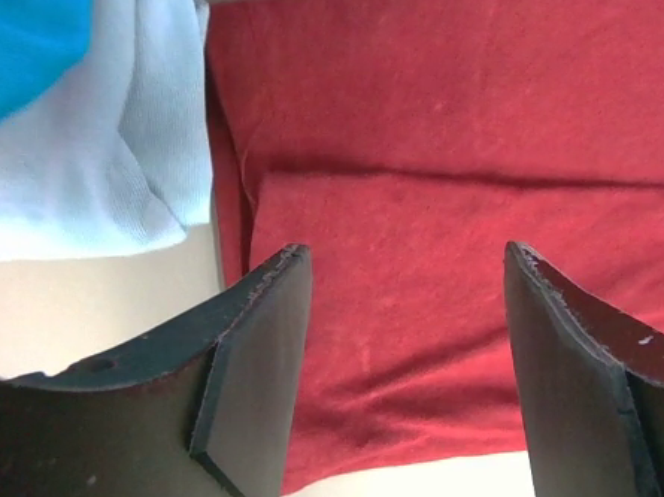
Query: Compute the distance along the gripper's forward axis from the finger tips to the cloth at (543, 123). (in mm) Return JSON.
Result: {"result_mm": 62}
Query: From the jaws, how far left or right is the cloth at (543, 123) (mm)? Return JSON. Positive means right.
Result: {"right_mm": 47}
